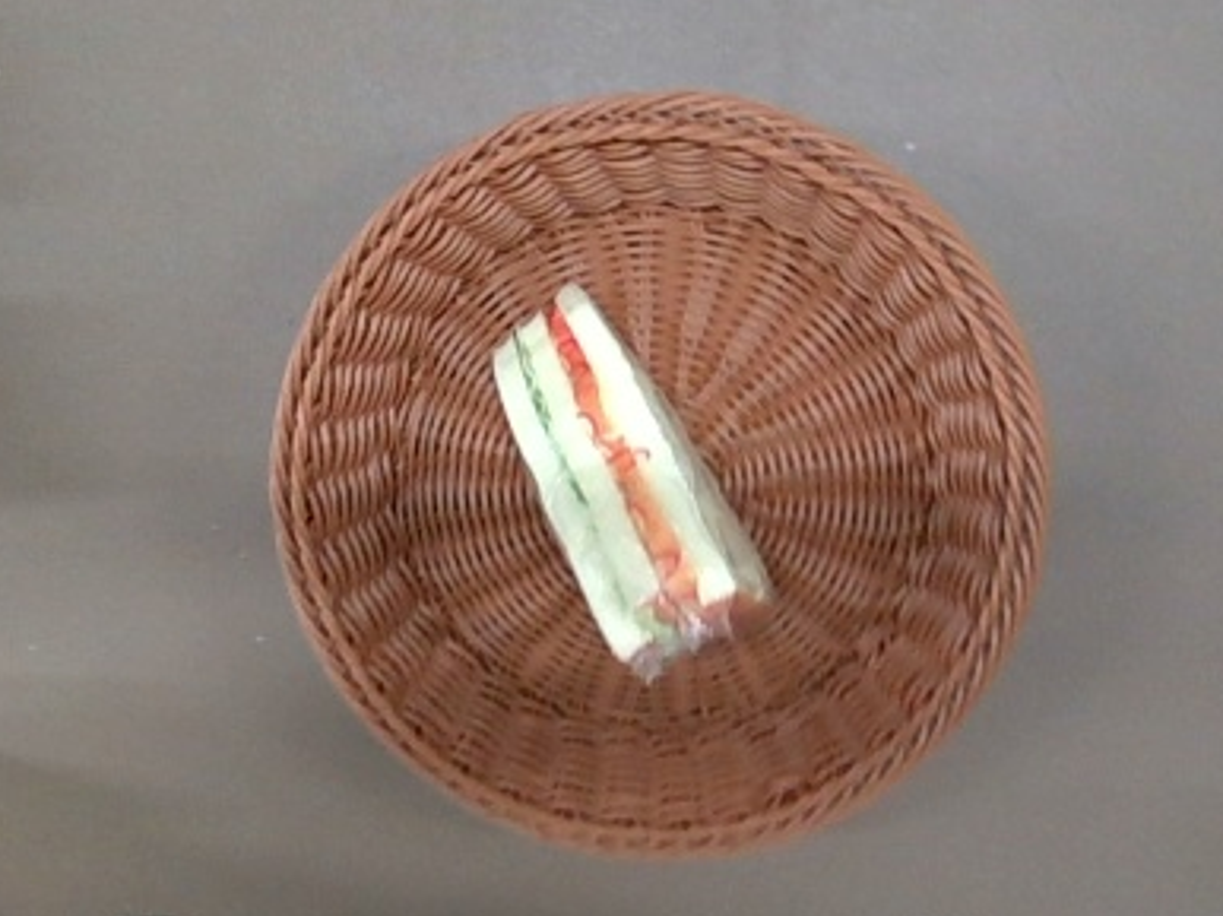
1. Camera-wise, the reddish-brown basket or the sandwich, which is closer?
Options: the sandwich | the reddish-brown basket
the sandwich
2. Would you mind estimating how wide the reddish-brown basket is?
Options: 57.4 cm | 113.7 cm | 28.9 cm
28.9 cm
